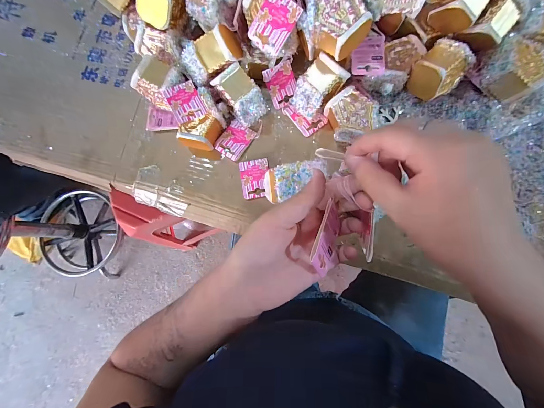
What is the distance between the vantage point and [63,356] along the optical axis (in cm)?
113.3

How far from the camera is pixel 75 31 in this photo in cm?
47.7

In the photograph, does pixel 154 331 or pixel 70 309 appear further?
pixel 70 309

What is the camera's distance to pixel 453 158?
15.0 cm

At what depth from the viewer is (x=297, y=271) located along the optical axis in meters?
0.229

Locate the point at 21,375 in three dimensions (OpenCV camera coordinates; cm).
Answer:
(-111.5, 76.0, 112.5)

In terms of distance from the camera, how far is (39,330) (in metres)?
1.131

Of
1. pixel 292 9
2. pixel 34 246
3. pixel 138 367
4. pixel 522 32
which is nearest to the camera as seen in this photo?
pixel 138 367

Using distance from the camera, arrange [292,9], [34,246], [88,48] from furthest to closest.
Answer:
1. [34,246]
2. [88,48]
3. [292,9]

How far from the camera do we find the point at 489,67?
36.4cm

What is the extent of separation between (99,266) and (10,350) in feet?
2.058

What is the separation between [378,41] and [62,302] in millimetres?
1482

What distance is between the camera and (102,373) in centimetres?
28.3

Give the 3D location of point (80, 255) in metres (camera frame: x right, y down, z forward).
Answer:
(-0.871, 0.232, 1.151)

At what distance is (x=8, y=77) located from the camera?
476mm

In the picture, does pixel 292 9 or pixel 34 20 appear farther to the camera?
pixel 34 20

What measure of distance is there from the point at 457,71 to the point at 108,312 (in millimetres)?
1432

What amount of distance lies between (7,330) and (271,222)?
1609 millimetres

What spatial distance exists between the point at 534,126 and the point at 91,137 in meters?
0.712

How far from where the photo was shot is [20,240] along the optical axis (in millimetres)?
1131

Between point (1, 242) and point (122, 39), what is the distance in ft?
1.863

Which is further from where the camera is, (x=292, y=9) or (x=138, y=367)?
(x=292, y=9)

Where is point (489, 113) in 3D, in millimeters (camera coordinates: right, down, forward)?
(331, -137, 384)
